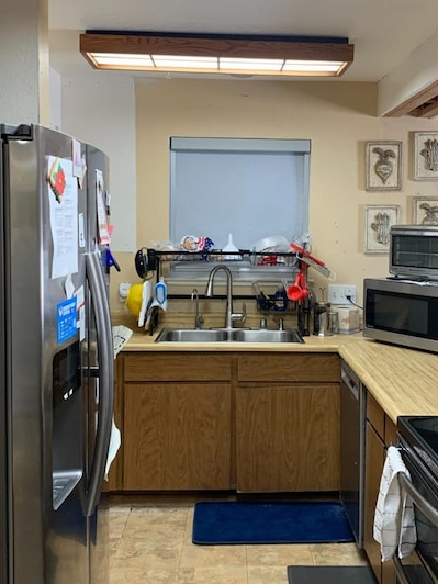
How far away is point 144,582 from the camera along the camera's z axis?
2.53 metres

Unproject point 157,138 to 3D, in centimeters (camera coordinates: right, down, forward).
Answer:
(-37, -94, 351)

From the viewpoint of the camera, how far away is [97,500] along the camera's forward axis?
161 cm

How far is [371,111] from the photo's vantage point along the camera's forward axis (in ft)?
11.5

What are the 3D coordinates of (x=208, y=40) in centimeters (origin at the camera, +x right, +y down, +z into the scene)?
(-5, -118, 263)

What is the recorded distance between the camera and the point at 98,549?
5.70ft

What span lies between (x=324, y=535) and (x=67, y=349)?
1.97m

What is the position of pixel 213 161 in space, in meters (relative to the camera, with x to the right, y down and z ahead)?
(-0.03, -0.82, 3.58)

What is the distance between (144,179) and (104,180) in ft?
6.14

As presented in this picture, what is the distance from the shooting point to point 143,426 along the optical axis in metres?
3.10

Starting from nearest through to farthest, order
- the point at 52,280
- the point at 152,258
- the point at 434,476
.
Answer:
the point at 52,280 → the point at 434,476 → the point at 152,258

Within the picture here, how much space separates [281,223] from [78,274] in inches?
92.8

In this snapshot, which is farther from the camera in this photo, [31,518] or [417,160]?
[417,160]

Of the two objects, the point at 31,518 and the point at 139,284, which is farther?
the point at 139,284

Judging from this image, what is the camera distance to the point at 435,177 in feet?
11.5

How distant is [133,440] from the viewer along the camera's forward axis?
10.2 feet

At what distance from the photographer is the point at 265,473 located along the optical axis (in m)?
3.10

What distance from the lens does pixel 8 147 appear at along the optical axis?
119 centimetres

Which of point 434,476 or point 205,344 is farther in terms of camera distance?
point 205,344

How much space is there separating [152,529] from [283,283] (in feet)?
5.05

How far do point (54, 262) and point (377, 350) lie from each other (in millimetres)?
1989

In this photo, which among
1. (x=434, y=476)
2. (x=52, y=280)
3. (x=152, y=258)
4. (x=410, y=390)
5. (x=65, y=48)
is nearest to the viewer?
(x=52, y=280)

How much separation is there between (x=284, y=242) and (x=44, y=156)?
241cm
